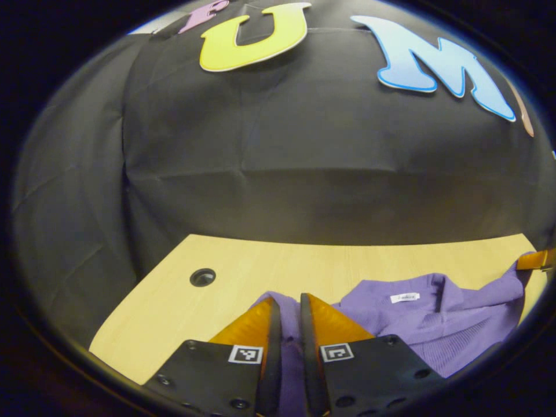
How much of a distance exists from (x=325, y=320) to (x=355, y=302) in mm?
187

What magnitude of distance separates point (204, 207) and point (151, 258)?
0.66 m

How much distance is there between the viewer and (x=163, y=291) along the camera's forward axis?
0.959ft

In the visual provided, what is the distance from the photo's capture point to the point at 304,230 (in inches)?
16.90

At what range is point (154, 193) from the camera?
0.60 meters

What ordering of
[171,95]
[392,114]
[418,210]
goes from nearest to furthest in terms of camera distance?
[392,114]
[418,210]
[171,95]

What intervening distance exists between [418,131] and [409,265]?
305 mm

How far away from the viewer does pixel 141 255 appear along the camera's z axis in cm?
75.2

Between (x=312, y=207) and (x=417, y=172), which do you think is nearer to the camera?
(x=417, y=172)

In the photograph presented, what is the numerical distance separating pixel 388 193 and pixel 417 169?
0.09m

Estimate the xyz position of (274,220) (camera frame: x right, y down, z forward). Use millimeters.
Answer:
(-8, 34, 447)

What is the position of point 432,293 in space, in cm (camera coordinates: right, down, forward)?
(26.4, 16.6, 20.2)

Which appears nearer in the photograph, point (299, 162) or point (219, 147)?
point (299, 162)

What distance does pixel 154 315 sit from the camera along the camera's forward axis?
22.9 centimetres

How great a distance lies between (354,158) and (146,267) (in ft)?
3.56

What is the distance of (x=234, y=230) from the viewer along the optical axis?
0.51 m

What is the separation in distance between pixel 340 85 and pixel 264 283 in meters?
0.46

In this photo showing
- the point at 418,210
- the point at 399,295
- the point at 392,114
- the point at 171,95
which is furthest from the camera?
the point at 171,95

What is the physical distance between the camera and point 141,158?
56.2 cm

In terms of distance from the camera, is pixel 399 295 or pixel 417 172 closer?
pixel 399 295

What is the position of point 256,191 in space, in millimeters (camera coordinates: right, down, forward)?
(-50, -46, 431)

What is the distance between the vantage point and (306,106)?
31.7 cm

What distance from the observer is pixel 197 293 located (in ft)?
0.96
